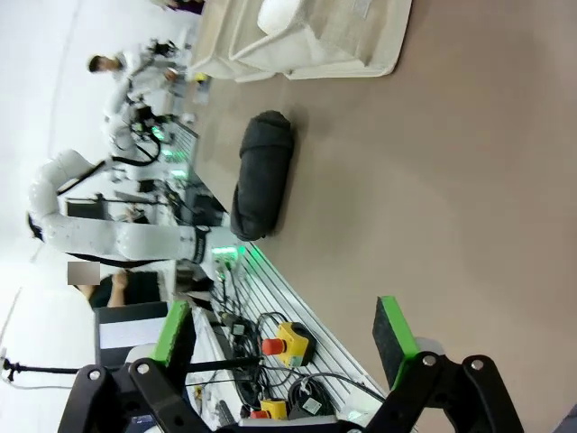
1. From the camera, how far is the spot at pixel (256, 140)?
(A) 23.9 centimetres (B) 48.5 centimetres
B
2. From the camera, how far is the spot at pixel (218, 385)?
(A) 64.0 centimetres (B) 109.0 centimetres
B
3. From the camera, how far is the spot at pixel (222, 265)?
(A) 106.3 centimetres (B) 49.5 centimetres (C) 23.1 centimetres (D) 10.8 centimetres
A
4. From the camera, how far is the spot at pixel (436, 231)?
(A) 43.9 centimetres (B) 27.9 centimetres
B
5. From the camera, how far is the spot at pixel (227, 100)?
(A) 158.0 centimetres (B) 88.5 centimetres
B
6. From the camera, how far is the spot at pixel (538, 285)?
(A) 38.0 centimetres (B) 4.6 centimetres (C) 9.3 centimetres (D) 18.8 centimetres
D
